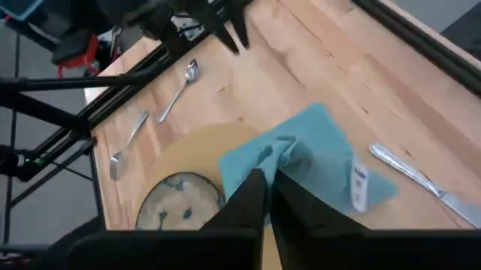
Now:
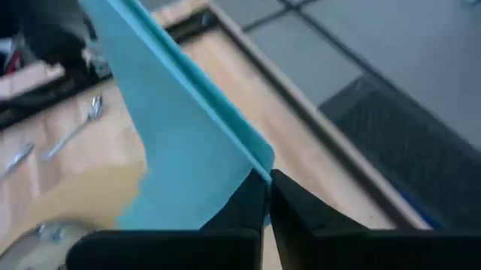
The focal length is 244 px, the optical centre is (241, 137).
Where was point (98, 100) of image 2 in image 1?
[193, 65]
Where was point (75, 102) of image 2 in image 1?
[174, 72]
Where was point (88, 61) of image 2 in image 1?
[178, 31]
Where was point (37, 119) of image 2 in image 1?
[147, 91]
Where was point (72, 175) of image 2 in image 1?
[182, 135]
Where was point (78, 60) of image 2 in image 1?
[170, 31]
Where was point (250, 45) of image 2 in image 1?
out of view
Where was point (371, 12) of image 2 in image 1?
out of view
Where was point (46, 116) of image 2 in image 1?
[153, 87]
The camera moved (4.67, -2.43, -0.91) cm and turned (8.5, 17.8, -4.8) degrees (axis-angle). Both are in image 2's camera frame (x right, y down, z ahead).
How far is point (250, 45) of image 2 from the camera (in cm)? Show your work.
Same point in image 1: out of view, so can't triangulate
Depth by eye ≈ 61.0 cm
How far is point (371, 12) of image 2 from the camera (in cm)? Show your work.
Same point in image 1: out of view, so can't triangulate
Depth by eye ≈ 186.4 cm
